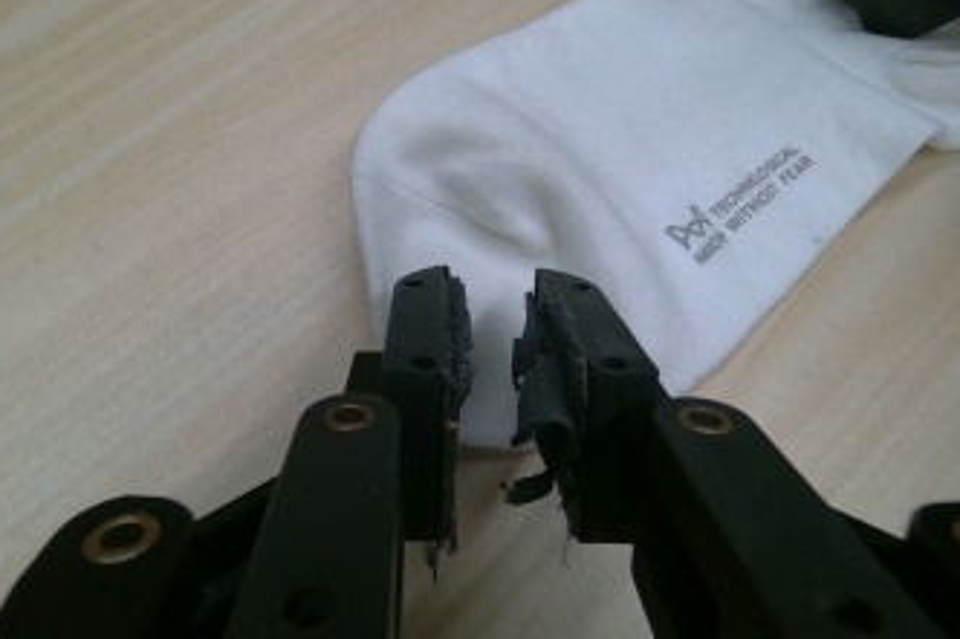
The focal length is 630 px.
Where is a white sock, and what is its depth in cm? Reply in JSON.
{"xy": [649, 146], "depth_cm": 13.0}
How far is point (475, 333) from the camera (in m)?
0.10
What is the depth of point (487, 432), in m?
0.10
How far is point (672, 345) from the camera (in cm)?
10.2
